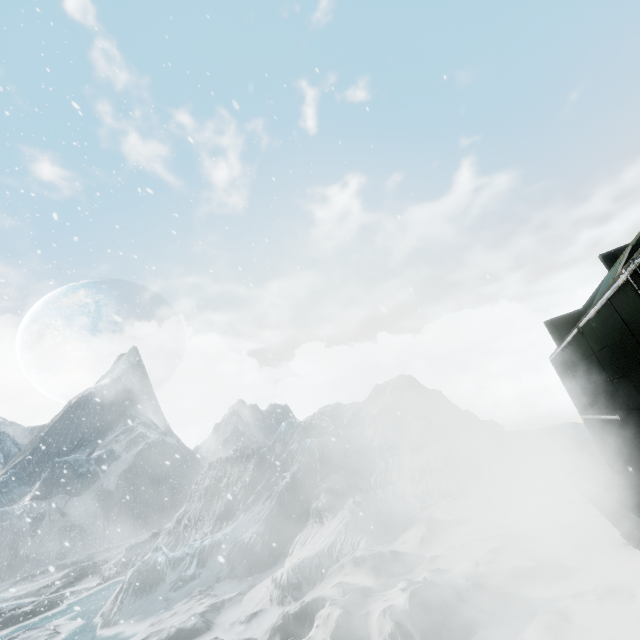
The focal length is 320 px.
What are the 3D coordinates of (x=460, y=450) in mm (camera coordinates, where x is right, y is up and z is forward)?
(4792, -4451, 10914)

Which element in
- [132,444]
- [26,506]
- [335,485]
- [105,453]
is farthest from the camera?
[132,444]

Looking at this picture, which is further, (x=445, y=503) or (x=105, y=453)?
(x=105, y=453)

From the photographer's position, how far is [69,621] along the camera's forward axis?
11008 millimetres

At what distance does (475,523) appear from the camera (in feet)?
22.3

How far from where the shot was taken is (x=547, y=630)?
3.08 metres

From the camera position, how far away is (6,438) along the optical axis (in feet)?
259

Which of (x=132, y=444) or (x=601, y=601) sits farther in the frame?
(x=132, y=444)

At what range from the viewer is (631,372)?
402 cm

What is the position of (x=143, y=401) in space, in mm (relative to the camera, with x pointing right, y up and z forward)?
(-32542, -15027, 59000)

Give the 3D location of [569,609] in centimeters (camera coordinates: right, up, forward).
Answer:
(257, -299, 330)

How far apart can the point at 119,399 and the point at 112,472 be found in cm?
2136

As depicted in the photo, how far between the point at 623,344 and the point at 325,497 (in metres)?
10.6

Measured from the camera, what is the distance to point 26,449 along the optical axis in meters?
49.8

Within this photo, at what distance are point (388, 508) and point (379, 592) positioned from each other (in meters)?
6.17

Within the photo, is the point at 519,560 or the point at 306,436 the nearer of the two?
the point at 519,560

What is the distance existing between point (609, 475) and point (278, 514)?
9875 mm

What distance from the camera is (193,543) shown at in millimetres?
11914

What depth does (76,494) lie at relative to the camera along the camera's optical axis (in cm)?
3531

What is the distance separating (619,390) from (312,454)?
1145cm

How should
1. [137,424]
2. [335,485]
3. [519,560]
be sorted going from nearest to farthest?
[519,560] < [335,485] < [137,424]

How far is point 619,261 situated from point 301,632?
7.80 metres

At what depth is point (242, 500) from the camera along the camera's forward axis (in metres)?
14.5
